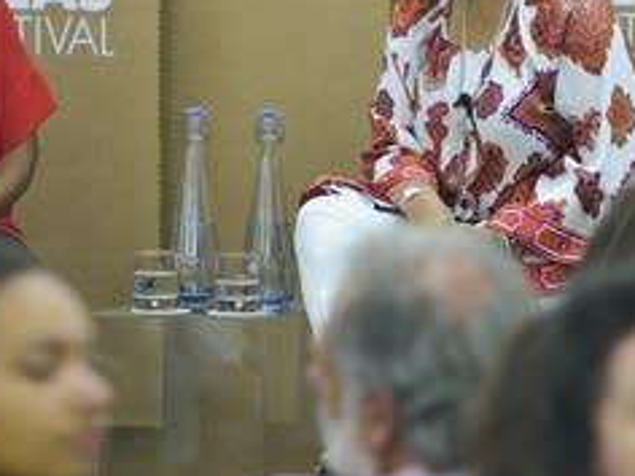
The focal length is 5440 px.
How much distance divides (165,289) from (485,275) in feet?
18.1

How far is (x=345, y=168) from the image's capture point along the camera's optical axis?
10.4 meters

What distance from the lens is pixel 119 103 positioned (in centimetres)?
1042

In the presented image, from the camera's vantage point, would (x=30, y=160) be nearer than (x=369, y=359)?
No

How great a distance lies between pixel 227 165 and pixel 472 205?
3.51ft

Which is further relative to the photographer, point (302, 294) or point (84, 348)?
point (302, 294)

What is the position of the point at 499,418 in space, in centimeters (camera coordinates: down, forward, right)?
(13, 393, 13)

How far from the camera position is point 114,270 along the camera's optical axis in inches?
411

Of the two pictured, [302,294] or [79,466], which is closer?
[79,466]

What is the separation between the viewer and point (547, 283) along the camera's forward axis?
365 inches

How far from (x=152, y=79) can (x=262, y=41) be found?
0.24m

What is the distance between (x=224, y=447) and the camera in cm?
987

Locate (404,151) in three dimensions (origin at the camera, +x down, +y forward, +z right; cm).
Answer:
(-15, 969, 16)

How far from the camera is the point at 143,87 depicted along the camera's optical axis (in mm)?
10431

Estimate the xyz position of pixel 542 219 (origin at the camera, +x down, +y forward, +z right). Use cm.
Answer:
(-3, 925, 38)

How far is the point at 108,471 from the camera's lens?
10075 mm

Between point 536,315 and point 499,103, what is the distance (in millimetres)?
5298

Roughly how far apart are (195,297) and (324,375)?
531 cm

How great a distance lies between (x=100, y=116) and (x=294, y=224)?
1.44 feet

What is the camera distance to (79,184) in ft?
34.4

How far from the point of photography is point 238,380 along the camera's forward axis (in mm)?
9822
